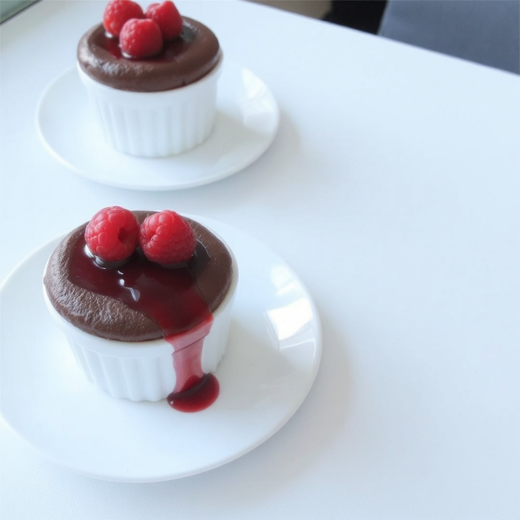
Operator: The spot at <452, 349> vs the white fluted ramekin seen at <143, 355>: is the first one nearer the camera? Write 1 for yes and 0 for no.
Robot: 0
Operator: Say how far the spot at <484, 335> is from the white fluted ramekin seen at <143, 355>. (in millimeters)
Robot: The distance is about 184 mm.
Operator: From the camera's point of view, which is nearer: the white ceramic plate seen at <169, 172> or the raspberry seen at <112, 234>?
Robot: The raspberry is the nearer one.
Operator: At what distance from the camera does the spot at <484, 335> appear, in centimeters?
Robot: 48.9 cm from the camera.
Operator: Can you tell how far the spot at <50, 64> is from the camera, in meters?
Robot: Roughly 0.641 m from the viewpoint.
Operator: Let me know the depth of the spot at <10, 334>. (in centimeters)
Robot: I'd estimate 45.8 cm.
